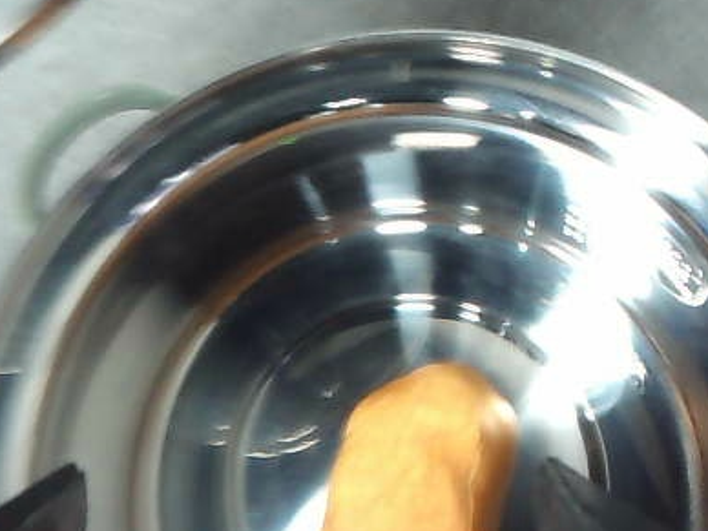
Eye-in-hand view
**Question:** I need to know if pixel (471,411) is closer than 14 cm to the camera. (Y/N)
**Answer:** N

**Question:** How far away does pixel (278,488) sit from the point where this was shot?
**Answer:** About 30.6 cm

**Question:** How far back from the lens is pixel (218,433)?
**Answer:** About 31.0 cm

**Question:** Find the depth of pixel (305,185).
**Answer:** About 27.9 cm

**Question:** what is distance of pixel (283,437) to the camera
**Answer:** About 31.2 cm

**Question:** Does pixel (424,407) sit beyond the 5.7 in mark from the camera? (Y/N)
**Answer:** Y

